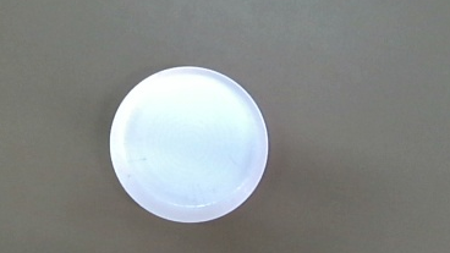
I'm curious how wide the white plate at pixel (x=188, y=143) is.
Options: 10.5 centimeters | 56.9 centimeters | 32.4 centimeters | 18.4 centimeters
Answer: 18.4 centimeters
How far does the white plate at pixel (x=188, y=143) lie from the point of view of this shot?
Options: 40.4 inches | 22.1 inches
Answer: 22.1 inches
